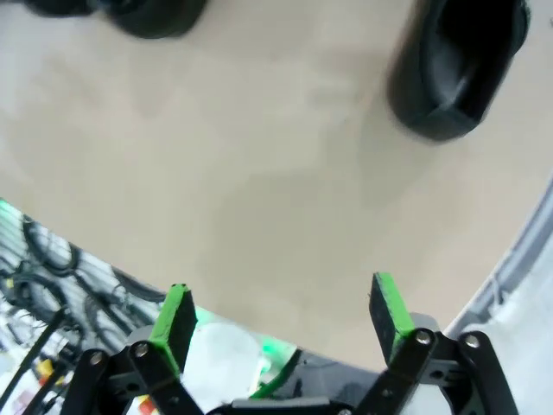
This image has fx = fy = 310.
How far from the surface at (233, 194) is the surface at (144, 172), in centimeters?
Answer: Looks like 10.0 cm.
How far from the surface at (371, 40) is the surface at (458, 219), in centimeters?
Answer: Looks like 18.6 cm.
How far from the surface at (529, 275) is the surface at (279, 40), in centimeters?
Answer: Looks like 157.1 cm.
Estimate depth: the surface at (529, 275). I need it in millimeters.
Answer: It's roughly 1138 mm from the lens.
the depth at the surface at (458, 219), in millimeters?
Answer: Depth: 273 mm.
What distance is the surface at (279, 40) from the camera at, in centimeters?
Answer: It's about 23.6 cm away.
